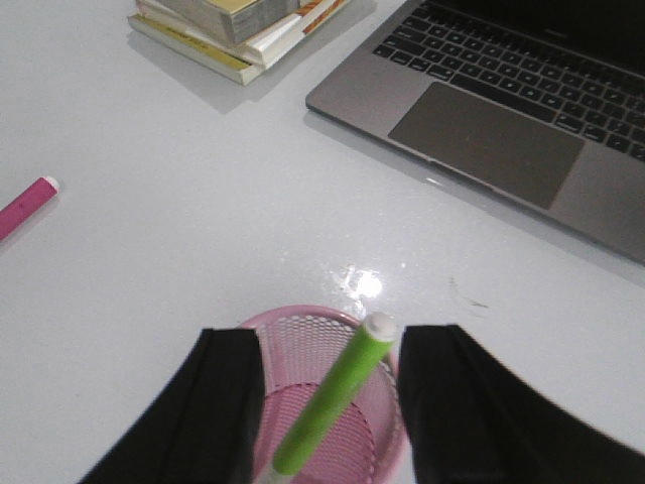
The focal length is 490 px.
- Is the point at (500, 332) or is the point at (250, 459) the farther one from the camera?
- The point at (500, 332)
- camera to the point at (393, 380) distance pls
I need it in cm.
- Approximately 20.8 cm
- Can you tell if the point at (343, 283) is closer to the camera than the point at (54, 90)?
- Yes
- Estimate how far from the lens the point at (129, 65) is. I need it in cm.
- Approximately 47.7 cm
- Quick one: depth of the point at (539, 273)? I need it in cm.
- Approximately 34.6 cm
